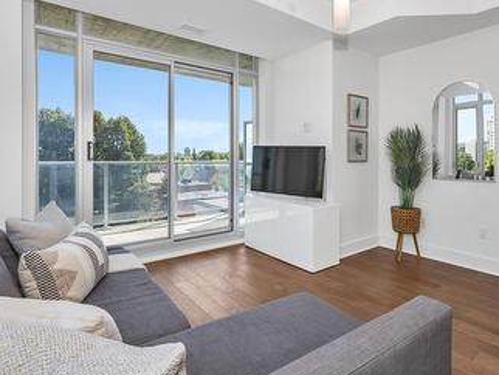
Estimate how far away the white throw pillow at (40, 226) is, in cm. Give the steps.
Endpoints: (9, 240), (68, 216)
Actual size ~ 32.7 cm
Apparent size = sqrt((68 - 9)**2 + (240 - 216)**2) = 64 px
Focal length ~ 320 px
Depth = focal length * actual size / apparent size = 320 * 32.7 / 64 = 163.5 cm
